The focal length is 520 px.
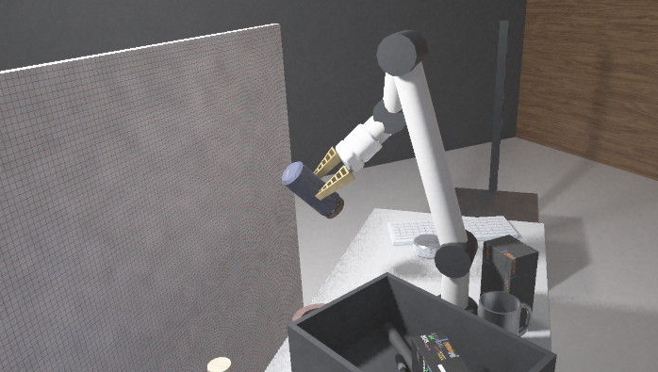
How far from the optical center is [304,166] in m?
1.13

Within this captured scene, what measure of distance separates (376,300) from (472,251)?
0.728 feet

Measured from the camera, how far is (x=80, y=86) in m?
0.92

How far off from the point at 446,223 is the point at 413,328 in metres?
0.23

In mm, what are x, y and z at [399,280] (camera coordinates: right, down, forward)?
(144, 193, 1064)

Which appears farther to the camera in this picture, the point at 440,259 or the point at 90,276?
the point at 440,259

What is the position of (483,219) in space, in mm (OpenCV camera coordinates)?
(463, 102, 1553)

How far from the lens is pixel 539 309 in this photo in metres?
1.14

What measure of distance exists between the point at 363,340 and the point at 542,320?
39.1cm

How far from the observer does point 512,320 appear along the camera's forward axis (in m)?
0.95

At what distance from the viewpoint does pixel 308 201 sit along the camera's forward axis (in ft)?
3.78

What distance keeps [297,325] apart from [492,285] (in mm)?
425

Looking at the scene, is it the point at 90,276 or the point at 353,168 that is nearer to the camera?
the point at 90,276

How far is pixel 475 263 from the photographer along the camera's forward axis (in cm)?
134.6

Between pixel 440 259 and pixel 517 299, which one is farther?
pixel 440 259

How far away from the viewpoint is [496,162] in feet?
8.44

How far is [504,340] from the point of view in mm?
884
